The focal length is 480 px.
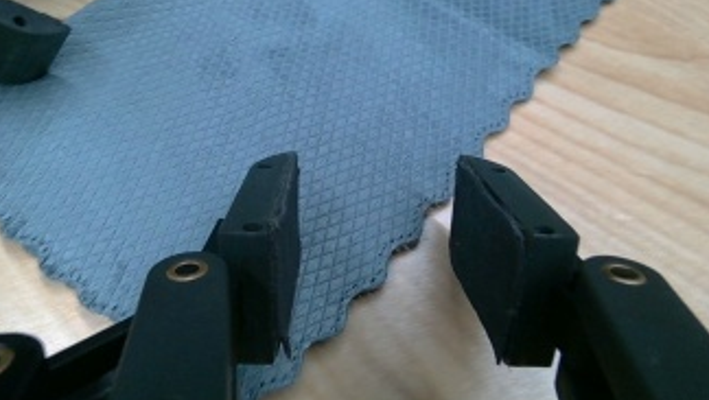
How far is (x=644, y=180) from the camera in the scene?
12.1cm

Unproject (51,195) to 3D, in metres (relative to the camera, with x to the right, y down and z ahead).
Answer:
(-0.064, -0.001, 0.097)

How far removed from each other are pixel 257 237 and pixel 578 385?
0.164ft

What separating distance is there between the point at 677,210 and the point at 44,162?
0.15m

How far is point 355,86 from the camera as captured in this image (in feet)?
0.39

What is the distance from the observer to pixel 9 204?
0.10m

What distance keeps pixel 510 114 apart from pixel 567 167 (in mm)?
20

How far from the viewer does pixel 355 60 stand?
0.409 ft

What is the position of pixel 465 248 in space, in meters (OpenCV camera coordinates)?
(0.021, 0.009, 0.090)

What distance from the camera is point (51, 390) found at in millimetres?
59

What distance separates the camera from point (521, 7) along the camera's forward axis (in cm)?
14.9

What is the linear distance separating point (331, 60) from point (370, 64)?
0.01 m

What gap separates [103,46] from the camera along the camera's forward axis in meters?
0.13

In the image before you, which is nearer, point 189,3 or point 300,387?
point 300,387

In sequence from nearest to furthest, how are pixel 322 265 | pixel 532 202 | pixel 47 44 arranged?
pixel 532 202
pixel 322 265
pixel 47 44

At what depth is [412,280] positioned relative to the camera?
0.11 meters

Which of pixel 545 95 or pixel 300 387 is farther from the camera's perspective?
pixel 545 95

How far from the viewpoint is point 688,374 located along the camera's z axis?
0.05 metres

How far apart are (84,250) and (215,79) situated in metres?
0.05

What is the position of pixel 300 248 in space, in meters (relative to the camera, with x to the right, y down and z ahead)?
(-0.010, 0.009, 0.092)

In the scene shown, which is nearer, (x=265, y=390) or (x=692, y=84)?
(x=265, y=390)

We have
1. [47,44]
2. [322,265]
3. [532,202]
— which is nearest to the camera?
[532,202]

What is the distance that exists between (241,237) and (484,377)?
2.36 inches
